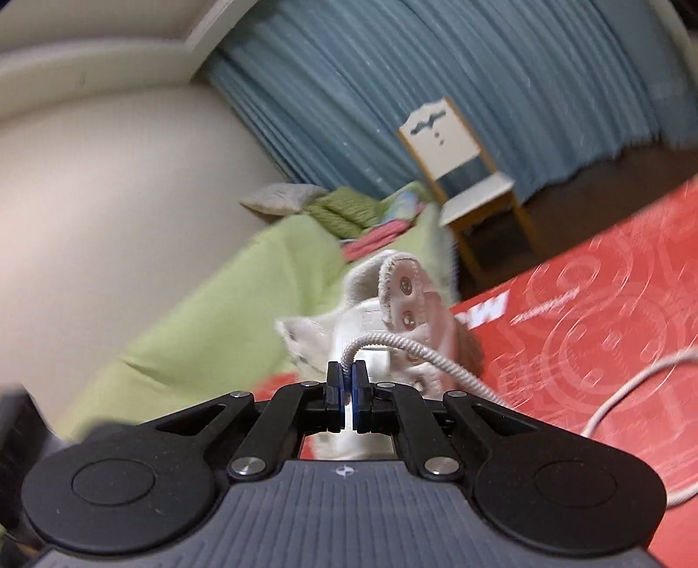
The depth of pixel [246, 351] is 4.1 ft.
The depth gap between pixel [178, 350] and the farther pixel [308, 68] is 3.1 ft.
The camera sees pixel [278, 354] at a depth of 4.4 ft.
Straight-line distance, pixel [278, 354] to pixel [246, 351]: 0.5 ft.
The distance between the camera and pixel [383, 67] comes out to 6.1 ft.
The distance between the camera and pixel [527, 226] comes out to 4.5 ft.
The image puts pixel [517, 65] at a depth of 5.1 ft.
